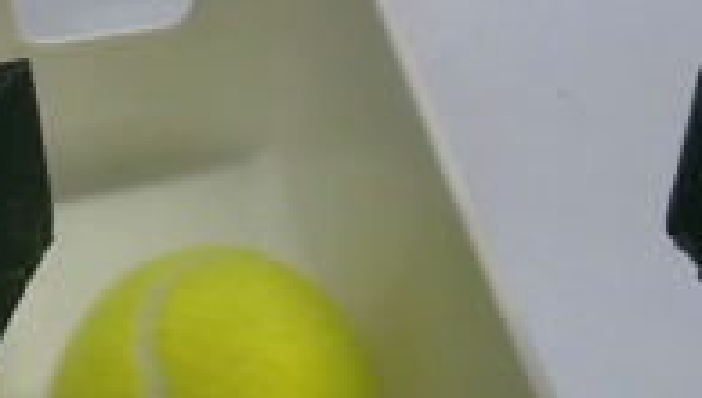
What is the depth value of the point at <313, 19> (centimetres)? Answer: Its depth is about 17.7cm.
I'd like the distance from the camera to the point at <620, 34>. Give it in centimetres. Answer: 29.1cm, roughly.
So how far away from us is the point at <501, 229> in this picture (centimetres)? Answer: About 24.3cm.
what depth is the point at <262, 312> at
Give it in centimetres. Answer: Depth: 15.8cm.
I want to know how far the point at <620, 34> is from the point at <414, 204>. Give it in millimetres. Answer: approx 179mm
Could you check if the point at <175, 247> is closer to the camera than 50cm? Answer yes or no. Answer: yes
